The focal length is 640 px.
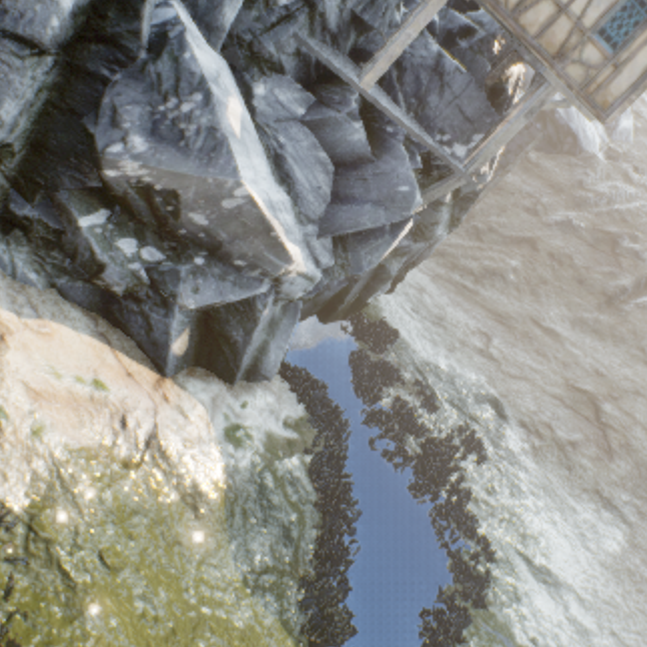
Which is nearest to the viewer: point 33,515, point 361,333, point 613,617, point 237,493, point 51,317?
point 33,515

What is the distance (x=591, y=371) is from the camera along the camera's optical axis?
26.4 m

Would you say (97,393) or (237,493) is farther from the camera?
(237,493)

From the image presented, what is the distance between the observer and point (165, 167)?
33.9ft

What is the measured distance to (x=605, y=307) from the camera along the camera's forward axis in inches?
1212

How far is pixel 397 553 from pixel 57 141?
1097cm

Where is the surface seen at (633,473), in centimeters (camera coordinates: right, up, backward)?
(1133, -537, -2290)

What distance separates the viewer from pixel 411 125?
14014 millimetres

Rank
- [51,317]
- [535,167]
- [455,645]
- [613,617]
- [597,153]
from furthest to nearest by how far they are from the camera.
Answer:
[597,153], [535,167], [613,617], [455,645], [51,317]

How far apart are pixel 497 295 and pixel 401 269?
8.80 metres

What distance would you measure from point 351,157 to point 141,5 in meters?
6.12

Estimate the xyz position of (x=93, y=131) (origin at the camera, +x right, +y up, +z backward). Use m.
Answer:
(-3.37, 2.94, -9.90)

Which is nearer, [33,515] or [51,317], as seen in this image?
[33,515]

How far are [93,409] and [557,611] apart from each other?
41.7 feet

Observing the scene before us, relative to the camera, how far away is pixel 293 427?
15.0m

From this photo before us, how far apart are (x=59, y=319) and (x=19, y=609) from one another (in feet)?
14.6

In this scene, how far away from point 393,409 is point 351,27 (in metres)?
10.5

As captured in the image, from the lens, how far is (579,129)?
130 feet

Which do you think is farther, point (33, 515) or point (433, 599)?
point (433, 599)

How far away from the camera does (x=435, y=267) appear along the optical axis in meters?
28.9

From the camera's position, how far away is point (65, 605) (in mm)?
8764

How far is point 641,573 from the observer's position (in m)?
19.5

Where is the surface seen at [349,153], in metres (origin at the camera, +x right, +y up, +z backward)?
(0.62, 3.88, -14.10)
